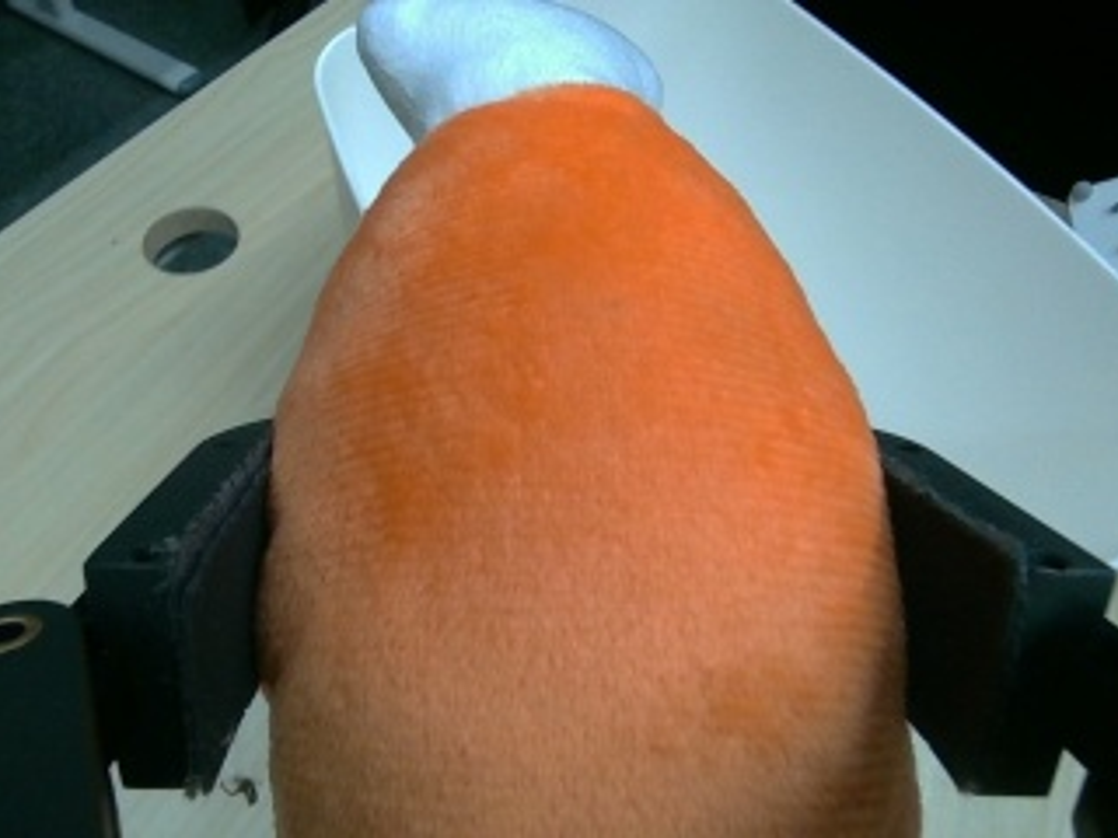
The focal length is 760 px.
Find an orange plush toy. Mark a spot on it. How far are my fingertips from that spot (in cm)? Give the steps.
Where the fingertips would meet: at (550, 469), depth ≈ 11.4 cm
Orange plush toy: at (581, 595), depth ≈ 6.3 cm
Ahead = object depth - fingertip depth = 6.3 - 11.4 = -5.1 cm
Right of the fingertips ≈ -0.2 cm
Down from the fingertips ≈ 0.7 cm
Total distance = √(ahead² + right² + down²) = √((-5.1)² + (-0.2)² + 0.7²) = 5.2 cm
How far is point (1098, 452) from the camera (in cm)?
24.1
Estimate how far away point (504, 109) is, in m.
0.088
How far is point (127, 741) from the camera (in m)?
0.067
